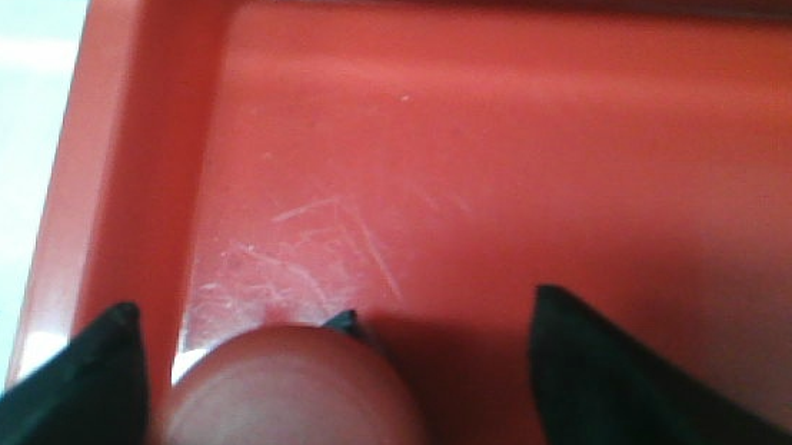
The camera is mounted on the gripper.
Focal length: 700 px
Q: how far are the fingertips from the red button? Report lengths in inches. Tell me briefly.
Distance from the fingertips to the red button: 1.1 inches.
